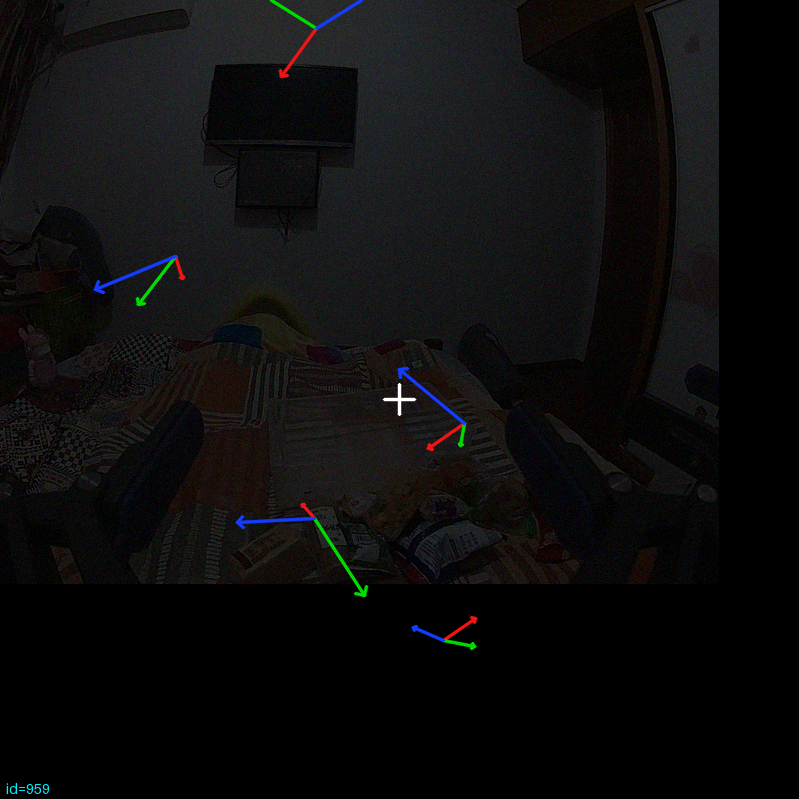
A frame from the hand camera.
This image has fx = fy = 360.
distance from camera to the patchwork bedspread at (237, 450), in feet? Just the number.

1.6

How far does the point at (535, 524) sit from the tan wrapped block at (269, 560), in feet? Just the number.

0.9

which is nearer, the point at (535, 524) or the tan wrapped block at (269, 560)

tan wrapped block at (269, 560)

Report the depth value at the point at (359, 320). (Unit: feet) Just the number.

6.2

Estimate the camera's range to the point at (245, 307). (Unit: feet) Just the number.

5.7

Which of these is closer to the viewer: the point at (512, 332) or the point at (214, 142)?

point at (214, 142)

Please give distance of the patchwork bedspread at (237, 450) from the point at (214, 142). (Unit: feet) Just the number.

4.9

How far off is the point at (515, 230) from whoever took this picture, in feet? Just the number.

6.4

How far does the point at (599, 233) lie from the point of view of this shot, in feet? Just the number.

6.7

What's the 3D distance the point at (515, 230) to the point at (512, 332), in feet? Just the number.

2.1

